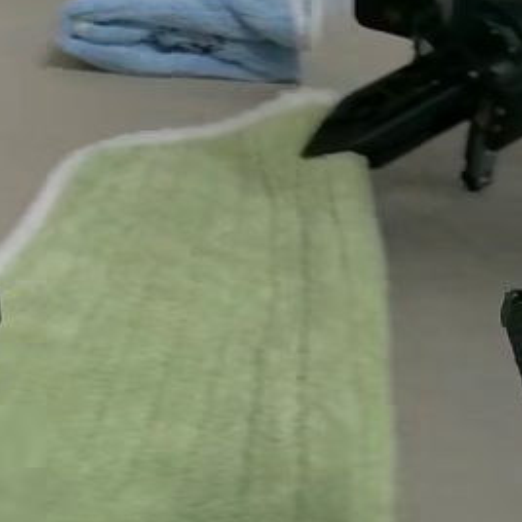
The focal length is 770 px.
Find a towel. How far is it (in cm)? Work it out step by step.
Location: (224, 20)
Opposite edges: (62, 15), (320, 23)
Span in pixels = √((320 − 62)² + (23 − 15)²) = 258 px
Actual span ≈ 15.8 cm
Depth = focal length × actual span / span in pixels = 770 × 15.8 / 258 = 47.2 cm
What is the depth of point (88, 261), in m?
0.26
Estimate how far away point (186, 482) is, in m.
0.18
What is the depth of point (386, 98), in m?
0.32
